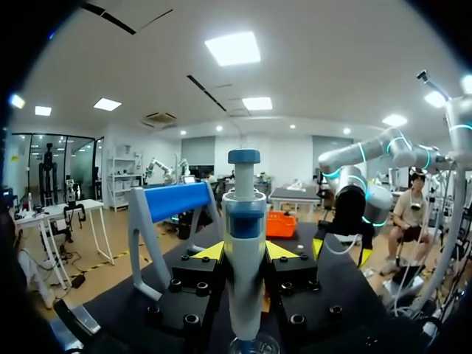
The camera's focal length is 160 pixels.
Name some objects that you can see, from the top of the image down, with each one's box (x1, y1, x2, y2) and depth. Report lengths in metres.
white table: [268, 187, 321, 223], 2.057 m
orange plastic bin: [266, 211, 296, 238], 0.707 m

